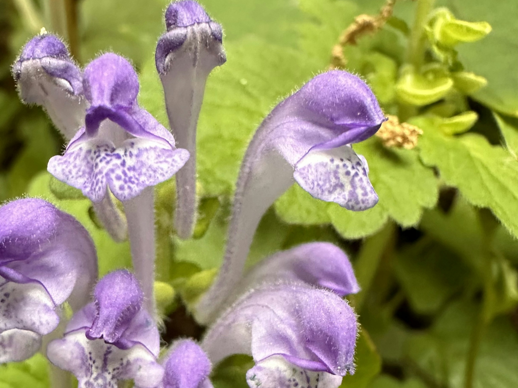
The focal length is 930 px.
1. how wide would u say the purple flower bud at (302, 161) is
1.1 cm
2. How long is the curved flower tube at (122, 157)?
1.9 cm
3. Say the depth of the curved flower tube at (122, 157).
6.8 cm
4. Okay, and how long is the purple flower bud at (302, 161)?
2.3 cm
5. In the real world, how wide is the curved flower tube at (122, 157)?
1.0 cm
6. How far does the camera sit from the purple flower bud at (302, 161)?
7.3 cm
